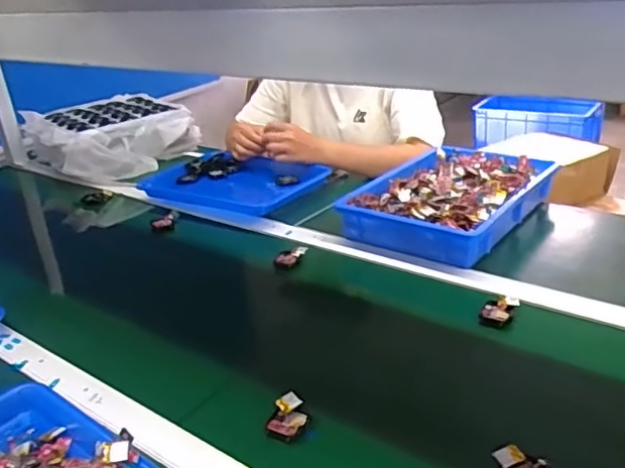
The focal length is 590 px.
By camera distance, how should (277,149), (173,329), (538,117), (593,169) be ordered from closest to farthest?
1. (277,149)
2. (173,329)
3. (593,169)
4. (538,117)

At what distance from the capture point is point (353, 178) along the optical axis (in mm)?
1216

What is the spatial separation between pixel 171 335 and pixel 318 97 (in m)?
1.081

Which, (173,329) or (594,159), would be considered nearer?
(173,329)

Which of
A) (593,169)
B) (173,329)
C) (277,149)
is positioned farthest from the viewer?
(593,169)

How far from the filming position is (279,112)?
137.6cm

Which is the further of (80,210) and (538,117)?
(538,117)

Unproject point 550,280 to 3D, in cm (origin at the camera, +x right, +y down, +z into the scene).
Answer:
(33.9, 6.7, 84.6)

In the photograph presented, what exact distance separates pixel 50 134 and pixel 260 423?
0.978 metres

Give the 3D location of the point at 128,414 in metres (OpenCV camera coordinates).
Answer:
(-0.199, 0.194, 0.642)

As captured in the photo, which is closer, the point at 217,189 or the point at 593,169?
the point at 217,189

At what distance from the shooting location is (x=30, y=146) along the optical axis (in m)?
1.477

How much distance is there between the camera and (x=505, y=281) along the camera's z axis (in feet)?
2.607

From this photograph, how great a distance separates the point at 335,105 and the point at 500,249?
53.3cm

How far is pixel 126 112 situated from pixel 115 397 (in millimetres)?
912

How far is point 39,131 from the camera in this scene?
1303 mm

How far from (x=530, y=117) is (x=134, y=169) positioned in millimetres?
1936

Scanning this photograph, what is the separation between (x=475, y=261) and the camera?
2.683 feet

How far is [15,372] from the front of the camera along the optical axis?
71.2 centimetres

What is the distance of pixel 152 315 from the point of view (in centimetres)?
191.3

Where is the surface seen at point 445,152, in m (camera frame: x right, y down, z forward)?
(0.226, -0.138, 1.014)

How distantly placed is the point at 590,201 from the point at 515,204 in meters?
1.633

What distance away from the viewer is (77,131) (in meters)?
1.299
